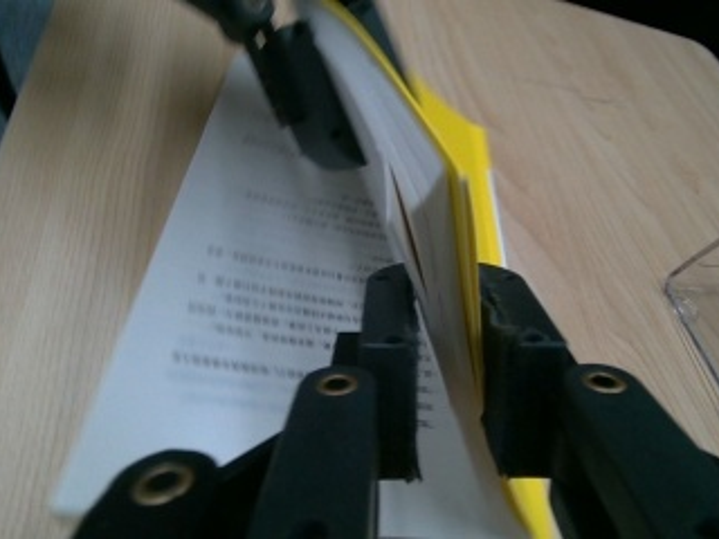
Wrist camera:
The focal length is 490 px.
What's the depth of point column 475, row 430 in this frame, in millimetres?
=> about 87 mm
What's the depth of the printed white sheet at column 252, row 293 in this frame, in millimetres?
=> about 202 mm
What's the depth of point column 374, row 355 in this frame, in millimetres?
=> about 75 mm
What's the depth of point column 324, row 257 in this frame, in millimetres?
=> about 221 mm
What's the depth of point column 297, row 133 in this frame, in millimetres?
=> about 142 mm
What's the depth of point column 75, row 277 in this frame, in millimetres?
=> about 185 mm
